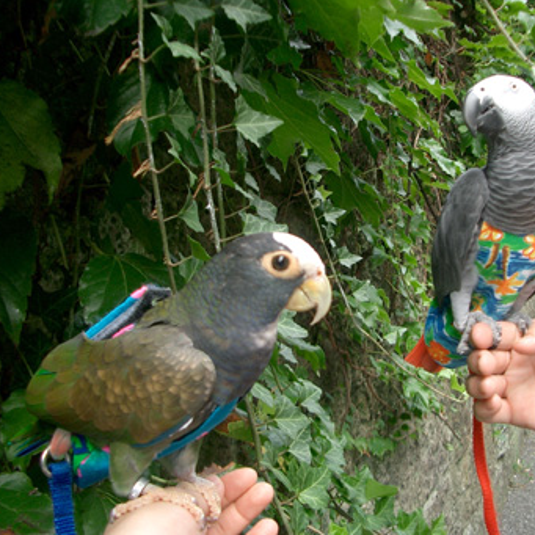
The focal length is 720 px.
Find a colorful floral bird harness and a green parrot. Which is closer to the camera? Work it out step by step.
Colorful floral bird harness: at (491, 286), depth ≈ 59.2 cm
Green parrot: at (176, 361), depth ≈ 43.1 cm
Compare the depths: 43.1 < 59.2
Answer: green parrot
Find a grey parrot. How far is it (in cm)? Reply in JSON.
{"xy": [501, 223], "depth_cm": 56.6}
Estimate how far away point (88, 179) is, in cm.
62.2
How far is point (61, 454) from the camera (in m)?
0.451
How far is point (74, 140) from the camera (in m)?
0.591
